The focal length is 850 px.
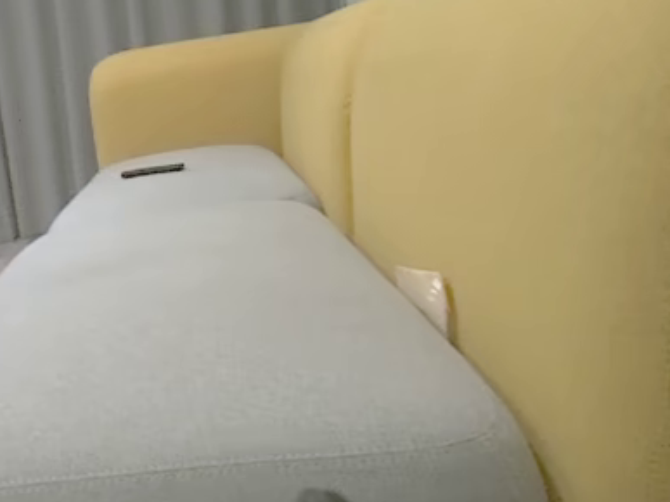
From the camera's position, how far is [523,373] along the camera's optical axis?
0.729 metres

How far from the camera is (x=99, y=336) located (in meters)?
0.794

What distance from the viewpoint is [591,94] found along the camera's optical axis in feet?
2.071

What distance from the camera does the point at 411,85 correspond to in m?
1.162

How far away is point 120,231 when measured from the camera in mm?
1338

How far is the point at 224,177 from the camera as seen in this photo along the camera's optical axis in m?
1.958

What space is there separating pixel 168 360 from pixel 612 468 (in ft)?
1.118

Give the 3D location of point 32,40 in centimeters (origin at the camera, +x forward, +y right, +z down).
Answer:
(352.0, -120.7, -85.8)

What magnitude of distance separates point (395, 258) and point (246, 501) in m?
0.689

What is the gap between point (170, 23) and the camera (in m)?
3.611

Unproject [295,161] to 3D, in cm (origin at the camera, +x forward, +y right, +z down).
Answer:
(226.8, -10.5, -21.6)

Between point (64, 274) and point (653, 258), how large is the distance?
72.1 cm

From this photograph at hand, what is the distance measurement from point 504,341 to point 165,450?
0.316m

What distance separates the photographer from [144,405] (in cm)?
64.7

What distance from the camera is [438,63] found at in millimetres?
1028

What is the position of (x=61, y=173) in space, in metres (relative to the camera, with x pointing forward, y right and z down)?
(3.624, -1.137, -0.348)

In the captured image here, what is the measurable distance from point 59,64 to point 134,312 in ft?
9.716

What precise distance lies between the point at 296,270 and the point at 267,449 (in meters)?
0.440
